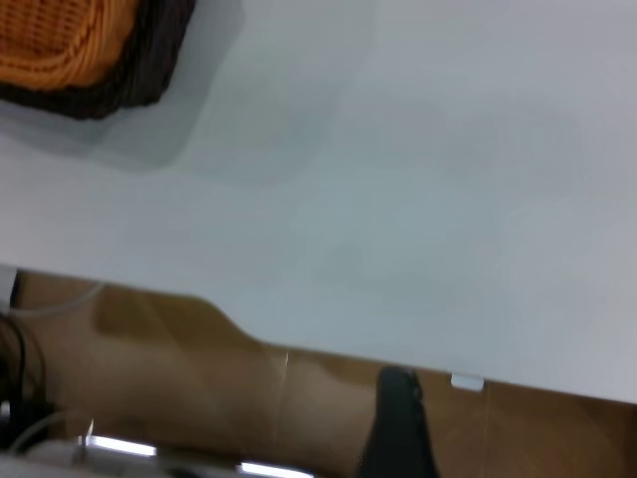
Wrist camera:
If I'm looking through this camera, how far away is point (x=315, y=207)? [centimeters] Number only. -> 45.7
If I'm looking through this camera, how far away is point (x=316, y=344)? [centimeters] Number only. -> 44.7
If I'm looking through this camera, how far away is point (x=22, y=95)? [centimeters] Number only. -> 39.2
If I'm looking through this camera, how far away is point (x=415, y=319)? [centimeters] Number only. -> 44.2
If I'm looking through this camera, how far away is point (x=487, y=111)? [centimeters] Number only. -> 45.6
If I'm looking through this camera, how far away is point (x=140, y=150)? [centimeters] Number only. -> 47.5
